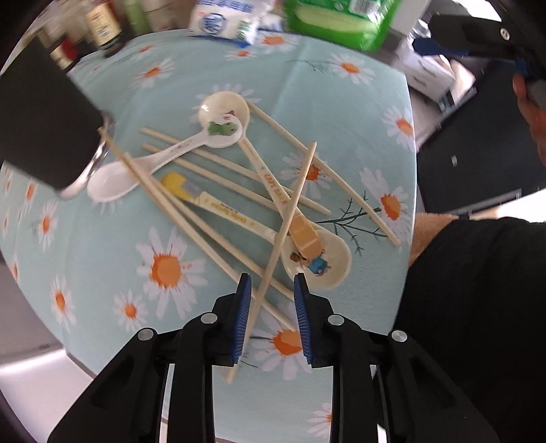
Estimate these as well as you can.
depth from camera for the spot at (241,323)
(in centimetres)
About 7.9 centimetres.
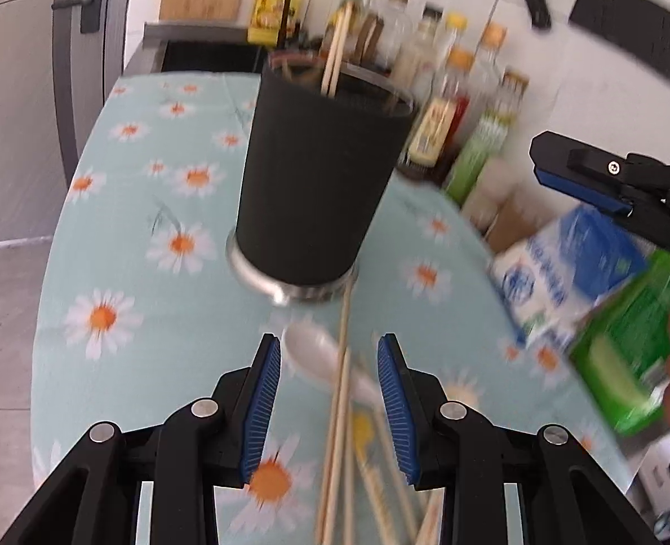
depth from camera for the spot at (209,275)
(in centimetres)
About 27.1 centimetres.
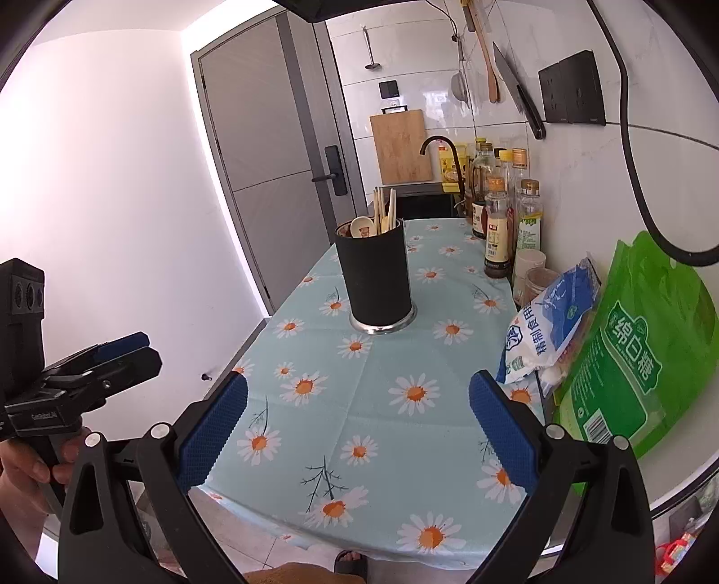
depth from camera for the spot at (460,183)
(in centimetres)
About 107.9 centimetres.
